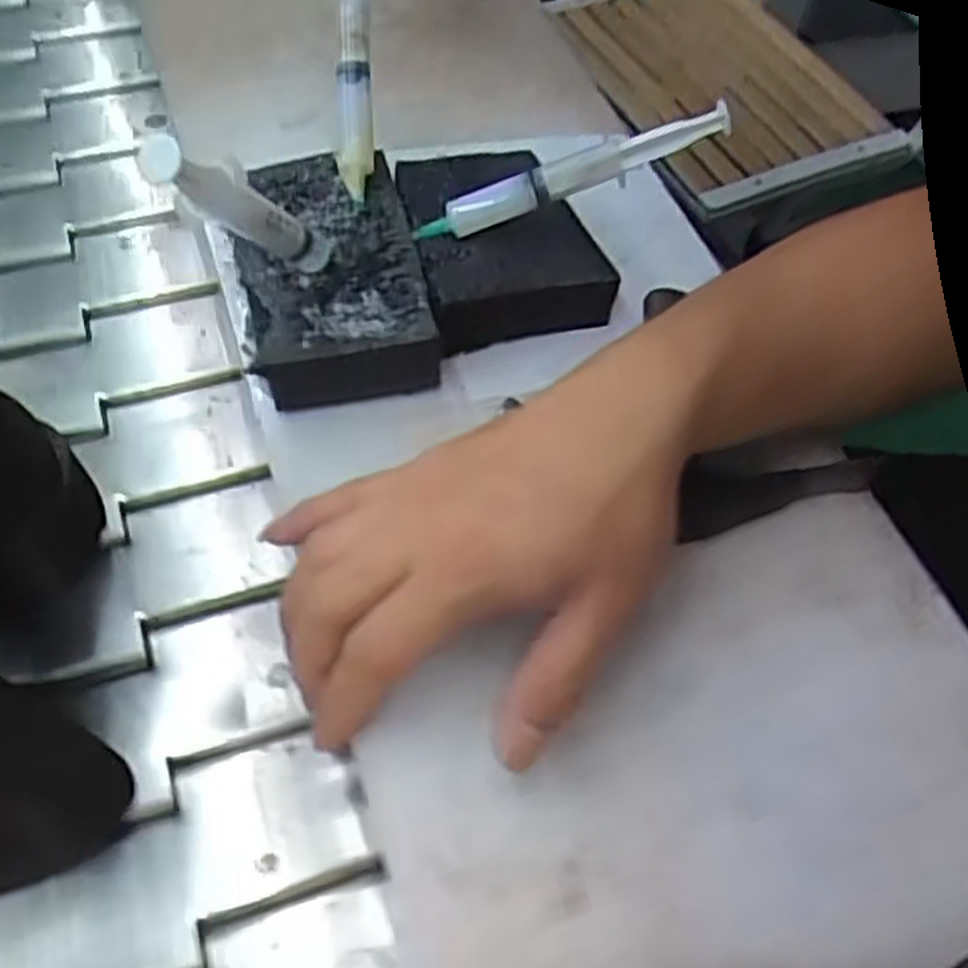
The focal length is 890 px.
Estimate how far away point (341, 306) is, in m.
0.393
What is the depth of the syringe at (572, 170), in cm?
40.6
